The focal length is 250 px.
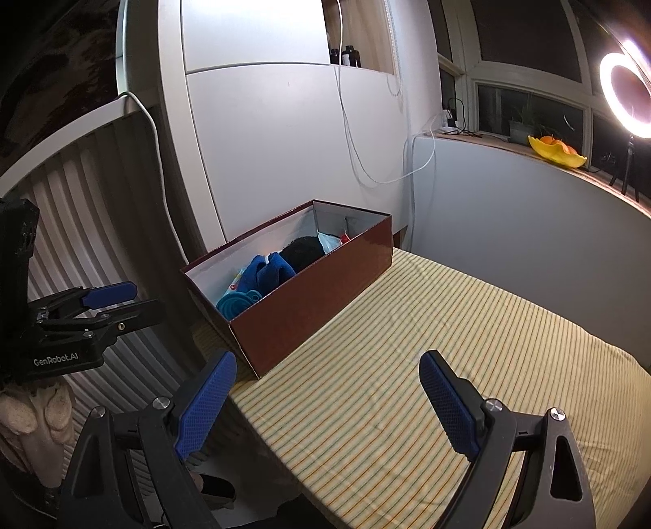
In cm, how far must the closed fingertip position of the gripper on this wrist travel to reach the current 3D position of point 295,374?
19.2

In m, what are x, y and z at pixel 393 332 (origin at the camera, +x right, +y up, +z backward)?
(0.091, -0.068, -0.332)

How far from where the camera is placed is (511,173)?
497 mm

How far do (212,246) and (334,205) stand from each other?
0.240 metres

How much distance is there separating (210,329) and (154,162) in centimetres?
32.6

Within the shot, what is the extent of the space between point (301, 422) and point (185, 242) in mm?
349

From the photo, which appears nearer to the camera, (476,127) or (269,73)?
(269,73)

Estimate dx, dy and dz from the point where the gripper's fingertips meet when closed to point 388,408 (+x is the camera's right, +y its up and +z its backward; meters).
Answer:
(0.066, -0.101, -0.116)

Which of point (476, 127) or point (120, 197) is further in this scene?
point (476, 127)

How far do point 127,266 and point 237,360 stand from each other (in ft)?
1.035

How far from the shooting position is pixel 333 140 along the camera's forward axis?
482 mm

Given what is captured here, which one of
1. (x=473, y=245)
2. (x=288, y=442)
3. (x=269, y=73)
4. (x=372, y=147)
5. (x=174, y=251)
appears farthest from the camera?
(x=473, y=245)

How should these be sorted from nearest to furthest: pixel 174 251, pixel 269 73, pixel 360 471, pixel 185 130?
pixel 360 471
pixel 185 130
pixel 269 73
pixel 174 251

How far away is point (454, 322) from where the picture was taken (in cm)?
32.6

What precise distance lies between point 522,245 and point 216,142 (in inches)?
31.16

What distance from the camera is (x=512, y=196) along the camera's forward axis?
1.728 feet

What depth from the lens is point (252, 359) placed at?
277 mm

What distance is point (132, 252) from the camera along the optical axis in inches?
15.27

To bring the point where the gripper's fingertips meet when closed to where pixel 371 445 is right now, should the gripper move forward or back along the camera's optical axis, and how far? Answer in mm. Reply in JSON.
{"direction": "forward", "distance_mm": 85}

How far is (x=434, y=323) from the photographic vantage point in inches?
13.11

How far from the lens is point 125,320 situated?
12.2 cm

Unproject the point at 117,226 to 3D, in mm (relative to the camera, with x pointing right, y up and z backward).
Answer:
(-398, 108, -346)

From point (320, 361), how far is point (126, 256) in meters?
0.424

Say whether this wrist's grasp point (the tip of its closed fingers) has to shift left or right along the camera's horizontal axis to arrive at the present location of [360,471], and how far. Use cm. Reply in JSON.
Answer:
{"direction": "right", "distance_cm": 3.1}

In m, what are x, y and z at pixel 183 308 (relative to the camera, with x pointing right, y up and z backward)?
(-0.332, -0.059, -0.514)

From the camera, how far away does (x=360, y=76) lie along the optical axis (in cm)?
44.7

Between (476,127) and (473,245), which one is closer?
(473,245)
